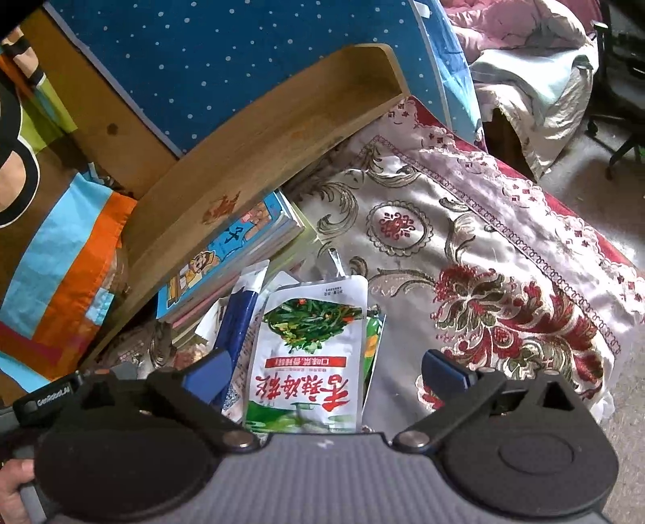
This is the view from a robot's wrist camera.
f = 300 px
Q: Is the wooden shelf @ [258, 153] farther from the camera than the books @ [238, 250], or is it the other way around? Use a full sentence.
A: Of the two, the wooden shelf @ [258, 153] and the books @ [238, 250], the farther is the wooden shelf.
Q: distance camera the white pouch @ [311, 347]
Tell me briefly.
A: The white pouch @ [311, 347] is at a depth of 22.6 centimetres.
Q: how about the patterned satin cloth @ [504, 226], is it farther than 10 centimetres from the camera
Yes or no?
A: yes
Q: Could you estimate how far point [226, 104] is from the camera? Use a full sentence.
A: In this image, the depth of point [226, 104] is roughly 35.5 centimetres.
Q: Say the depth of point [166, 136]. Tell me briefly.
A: The camera sees point [166, 136] at a depth of 35.0 centimetres.
